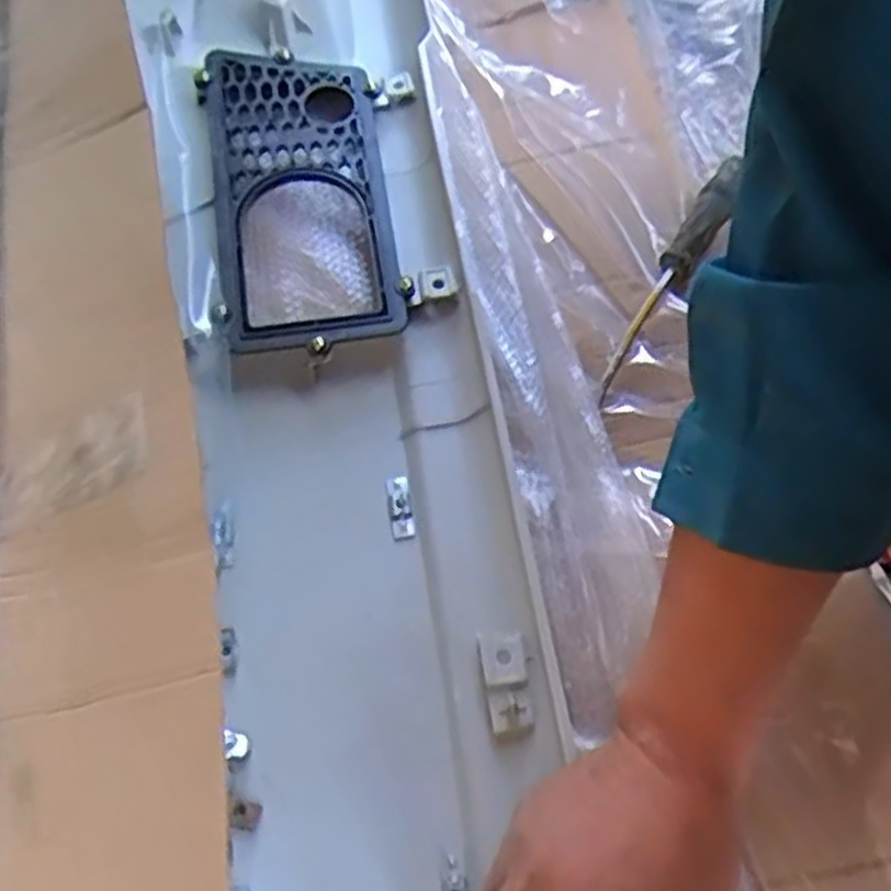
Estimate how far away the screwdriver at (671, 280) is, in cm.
61.0
